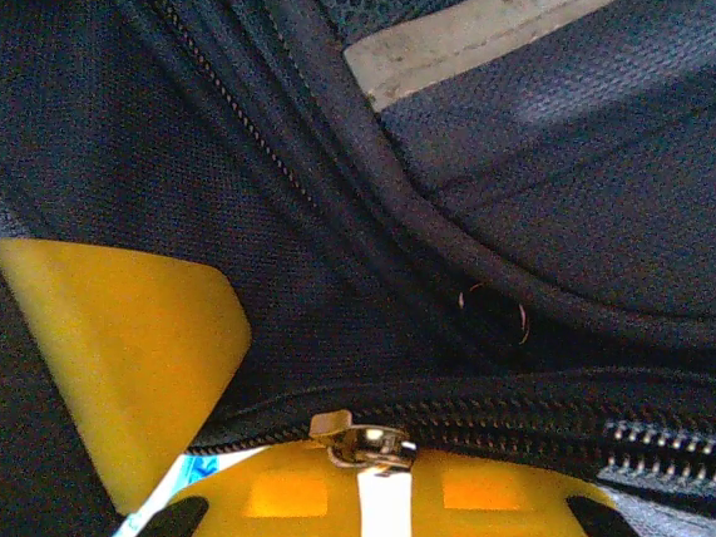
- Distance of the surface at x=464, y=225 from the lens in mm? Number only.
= 76
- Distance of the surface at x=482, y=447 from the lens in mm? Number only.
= 72
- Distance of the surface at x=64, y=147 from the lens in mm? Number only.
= 86
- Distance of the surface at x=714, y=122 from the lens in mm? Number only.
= 67
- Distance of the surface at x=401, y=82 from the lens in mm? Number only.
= 70
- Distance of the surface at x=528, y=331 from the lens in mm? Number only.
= 82
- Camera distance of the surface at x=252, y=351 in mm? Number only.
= 94
